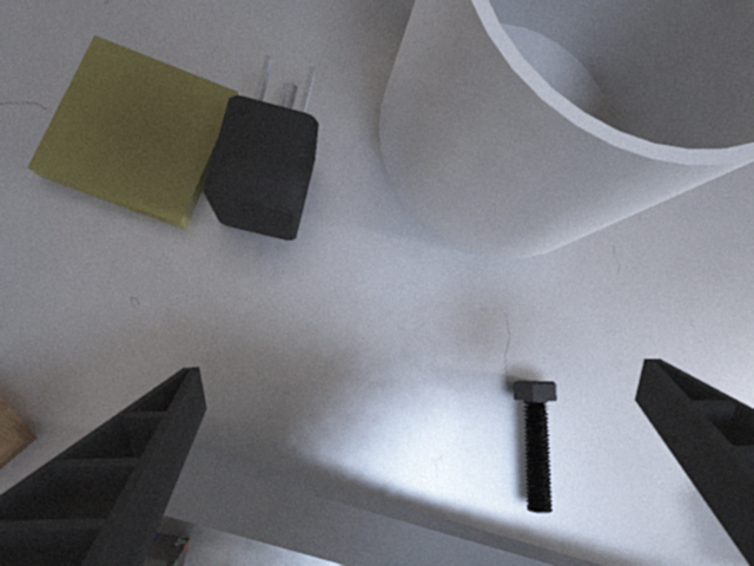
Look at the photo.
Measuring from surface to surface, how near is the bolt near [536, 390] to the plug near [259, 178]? 8 cm
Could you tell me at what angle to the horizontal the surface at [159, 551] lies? 90°
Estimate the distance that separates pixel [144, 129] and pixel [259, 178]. 5 cm
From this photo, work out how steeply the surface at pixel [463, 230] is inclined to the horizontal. 90°
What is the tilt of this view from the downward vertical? 12°
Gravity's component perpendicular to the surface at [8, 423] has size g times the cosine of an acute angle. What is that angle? 90°
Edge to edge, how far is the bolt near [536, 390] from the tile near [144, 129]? 11 cm
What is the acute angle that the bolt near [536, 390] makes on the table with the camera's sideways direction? 90°
